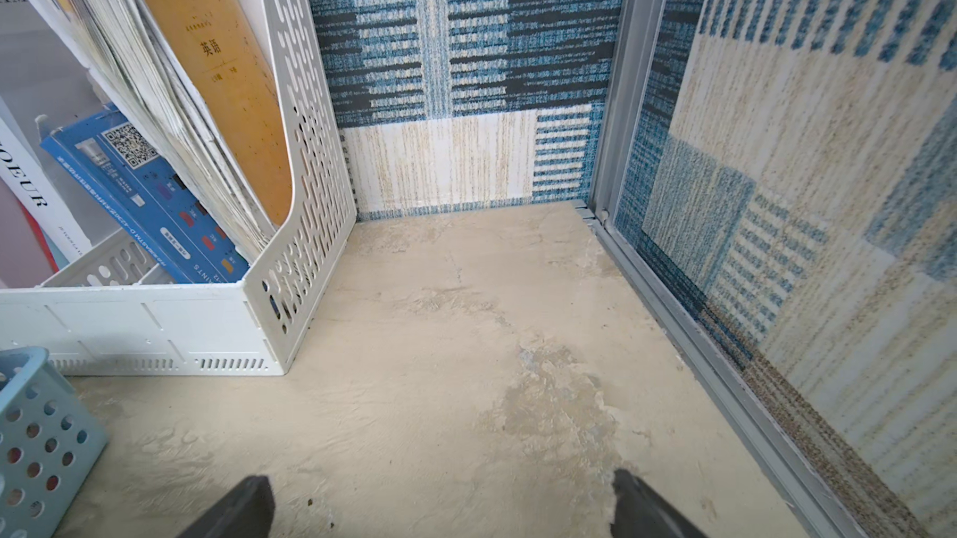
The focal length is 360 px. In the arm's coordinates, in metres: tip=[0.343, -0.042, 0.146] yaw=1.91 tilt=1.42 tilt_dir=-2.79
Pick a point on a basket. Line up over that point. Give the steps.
Basket: pixel (36, 436)
Where the gripper would land: below the picture
Offset right in the picture: about -0.254 m
Offset up in the picture: about 0.080 m
Picture right, in the arm's axes = (cos(yaw), sin(yaw)) = (cos(1.91), sin(1.91)) = (-0.333, 0.943)
Picture up, in the arm's axes = (-sin(yaw), cos(yaw)) = (-0.943, -0.333)
Move = offset right * picture right + offset up * picture up = -0.254 * (-0.333, 0.943) + 0.080 * (-0.943, -0.333) = (0.009, -0.266) m
Goal = tip + move = (0.343, -0.042) + (0.009, -0.266) = (0.352, -0.308) m
Distance to move = sqrt(0.009^2 + (-0.266)^2) = 0.266 m
Already lined up (within 0.02 m)? 0.266 >= 0.02, so no
